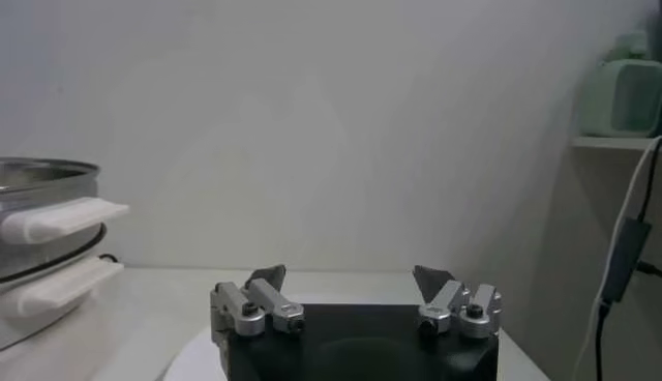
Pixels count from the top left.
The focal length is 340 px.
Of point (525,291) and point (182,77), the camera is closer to point (182,77).
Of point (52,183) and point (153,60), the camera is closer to point (52,183).
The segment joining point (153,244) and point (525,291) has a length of 75.7 cm.
